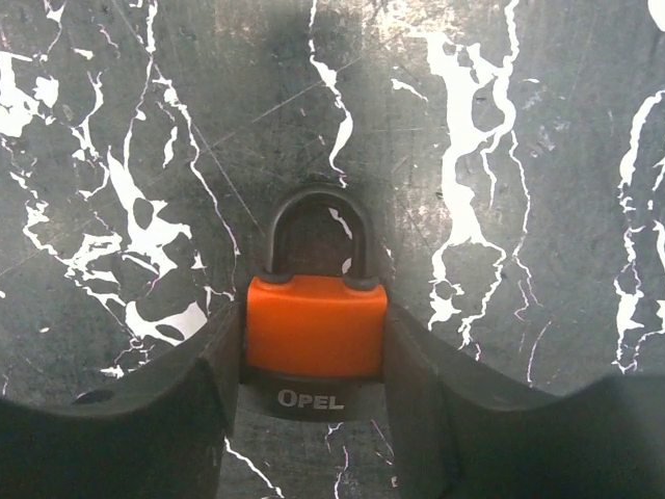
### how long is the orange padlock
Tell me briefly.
Around 6.8 cm, longest side.

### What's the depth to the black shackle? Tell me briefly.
It's 13.3 cm away.

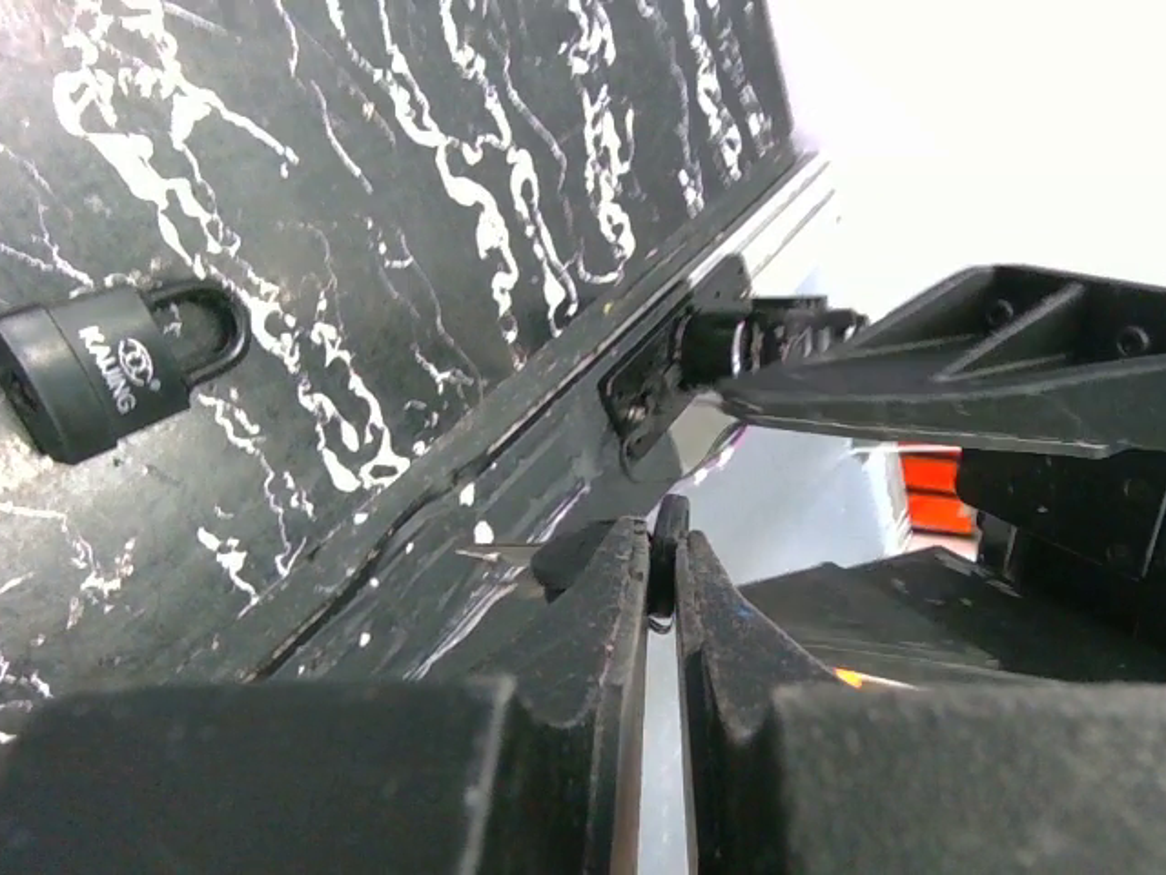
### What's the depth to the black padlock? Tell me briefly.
It's 28.0 cm away.

